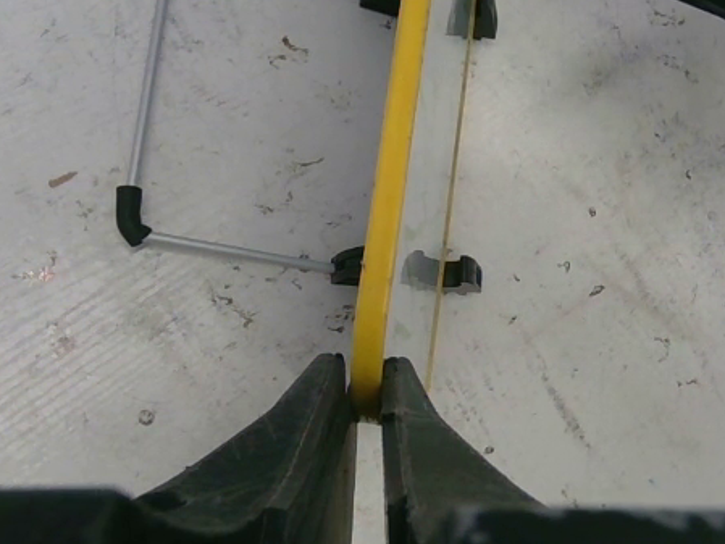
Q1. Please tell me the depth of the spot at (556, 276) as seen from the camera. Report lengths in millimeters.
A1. roughly 379 millimeters

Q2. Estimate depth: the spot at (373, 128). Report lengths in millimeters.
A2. roughly 358 millimeters

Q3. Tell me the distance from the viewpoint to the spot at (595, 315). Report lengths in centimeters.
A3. roughly 38 centimeters

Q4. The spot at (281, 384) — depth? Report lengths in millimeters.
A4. roughly 325 millimeters

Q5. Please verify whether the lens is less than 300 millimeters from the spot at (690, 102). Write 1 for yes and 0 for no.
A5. 0

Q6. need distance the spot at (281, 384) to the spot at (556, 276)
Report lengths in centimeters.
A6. roughly 16 centimeters

